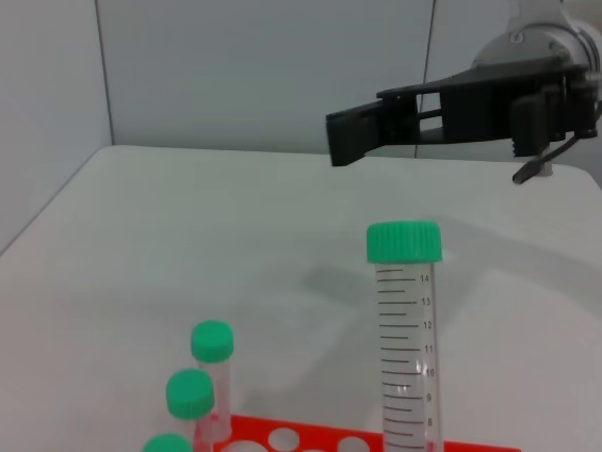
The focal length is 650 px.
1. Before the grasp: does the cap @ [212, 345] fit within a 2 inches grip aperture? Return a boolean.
True
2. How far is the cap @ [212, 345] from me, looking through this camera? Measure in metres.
Looks like 0.311 metres.
